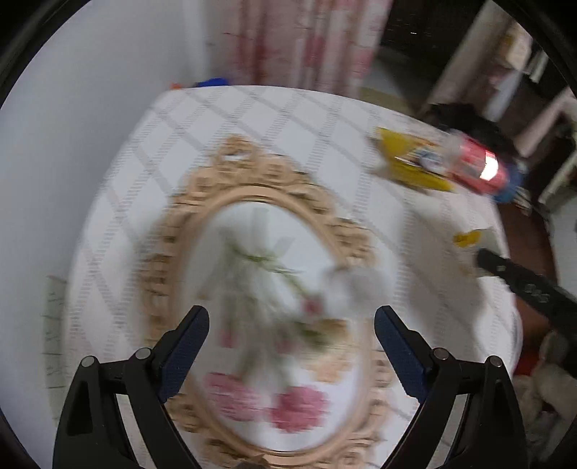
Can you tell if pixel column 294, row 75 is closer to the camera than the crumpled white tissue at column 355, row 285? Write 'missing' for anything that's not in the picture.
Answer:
No.
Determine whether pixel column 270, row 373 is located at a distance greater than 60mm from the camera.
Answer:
Yes.
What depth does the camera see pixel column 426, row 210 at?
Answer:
Approx. 216mm.
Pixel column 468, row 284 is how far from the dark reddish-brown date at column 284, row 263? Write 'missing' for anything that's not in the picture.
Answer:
missing
